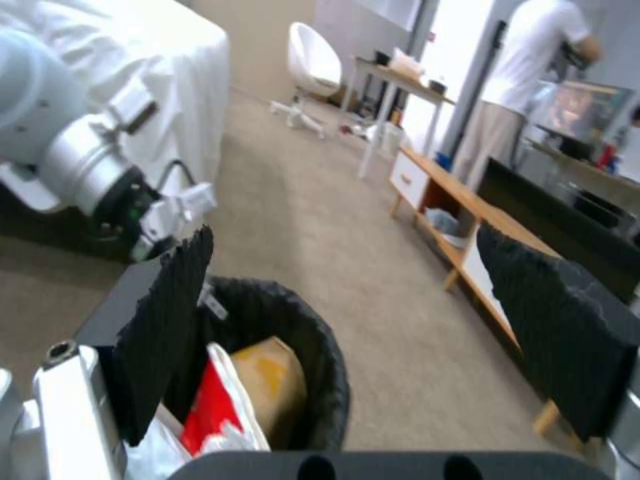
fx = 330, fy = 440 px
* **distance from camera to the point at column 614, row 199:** 2.37 m
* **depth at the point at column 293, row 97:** 3.95 m
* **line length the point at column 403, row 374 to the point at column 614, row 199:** 2.33 m
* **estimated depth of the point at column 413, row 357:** 1.21 m
